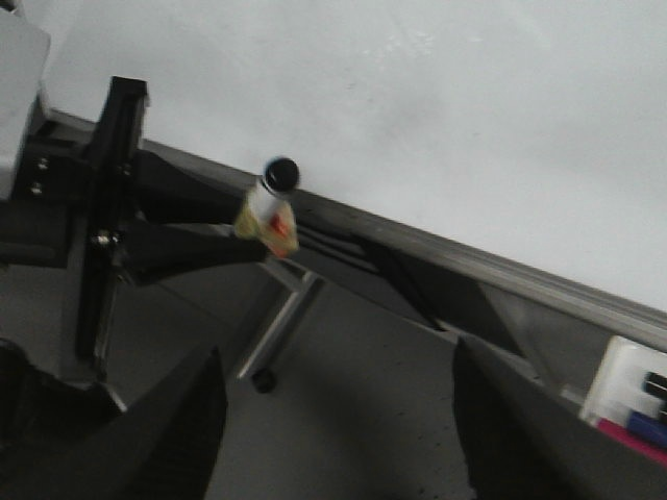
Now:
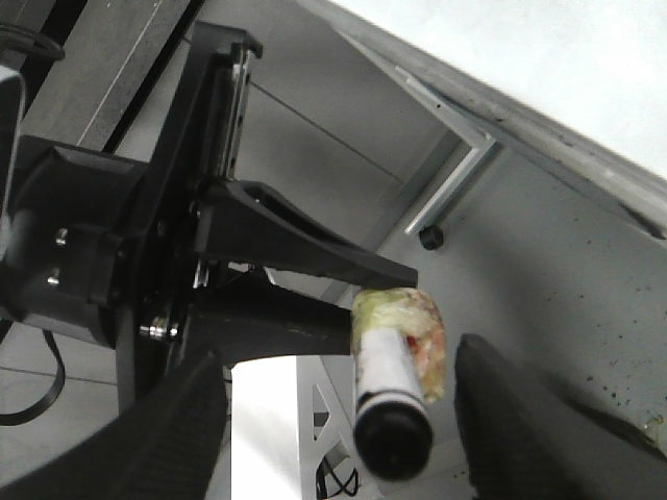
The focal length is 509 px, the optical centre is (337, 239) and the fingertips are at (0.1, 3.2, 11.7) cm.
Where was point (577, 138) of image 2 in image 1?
[358, 211]
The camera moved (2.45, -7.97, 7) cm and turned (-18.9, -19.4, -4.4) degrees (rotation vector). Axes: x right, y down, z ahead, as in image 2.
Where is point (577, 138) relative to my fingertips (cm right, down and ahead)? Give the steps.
In image 1: (358, 211)
Lens distortion: small
With the camera's turn undone = (358, 211) rotated by (18.9, 19.4, 4.4) degrees = (561, 31)
Disparity in y = 31 - 138 = -107 px
Pixels from centre = 31 - 239 = -208 px
Depth = (focal length * move down - pixels from centre * move ahead) / disparity = (509 * (-7.97) - (-208) * 7) / (-107) = (-4056.73 - (-1456)) / (-107) = -2600.73 / (-107) = 24.3 cm
Right of the camera ~ 11.3 cm
Down from the camera ~ -4.8 cm
From the fingertips = (right, down, depth) - fingertips = (11.3, -4.8, 24.3) - (0.1, 3.2, 11.7) = (11.2, -8.0, 12.6) cm
Between the fingers? no
